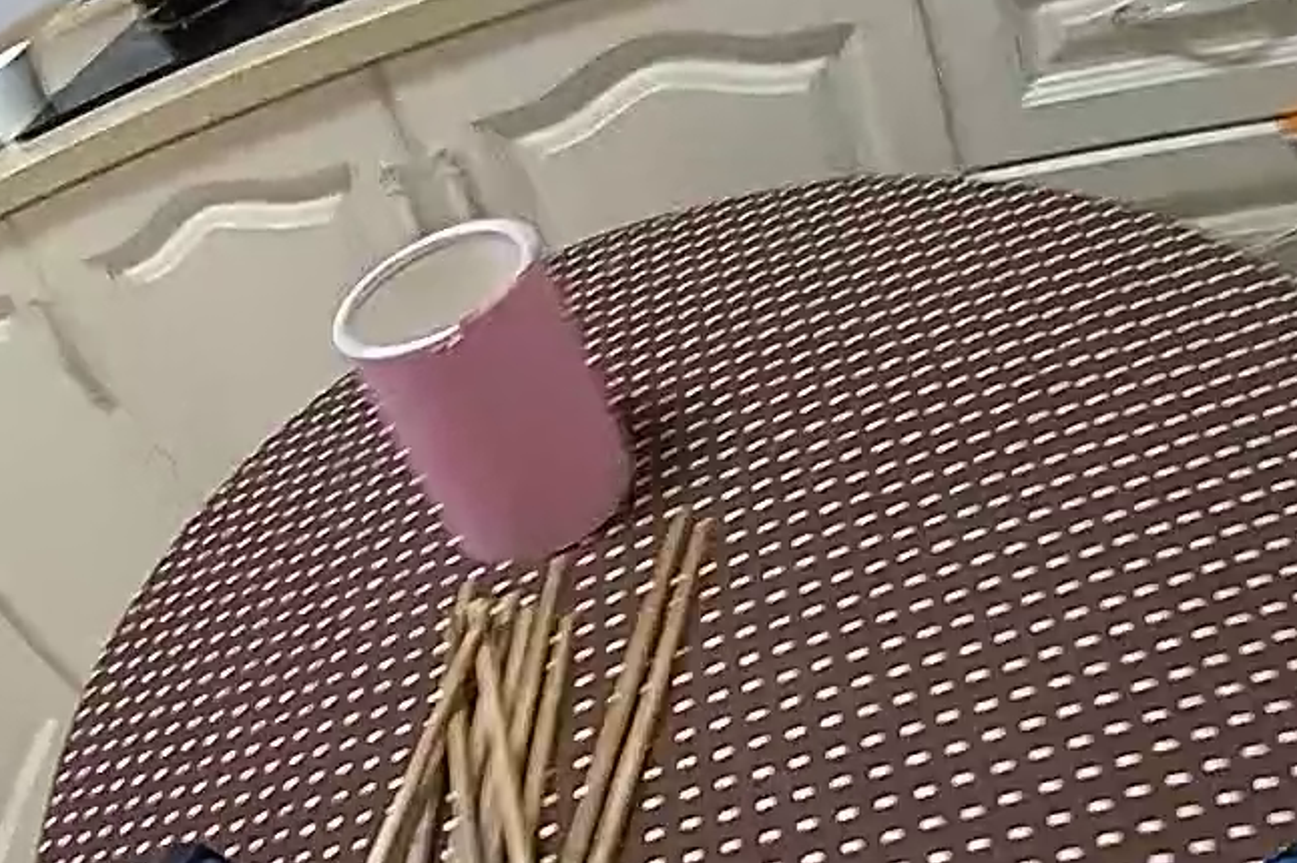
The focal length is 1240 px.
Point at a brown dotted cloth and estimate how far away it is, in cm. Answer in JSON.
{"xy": [1053, 729], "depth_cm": 35.0}
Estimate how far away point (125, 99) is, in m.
0.902
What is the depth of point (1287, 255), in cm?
93.0
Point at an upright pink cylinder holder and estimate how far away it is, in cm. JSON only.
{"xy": [494, 408], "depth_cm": 42.5}
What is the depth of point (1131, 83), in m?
0.836
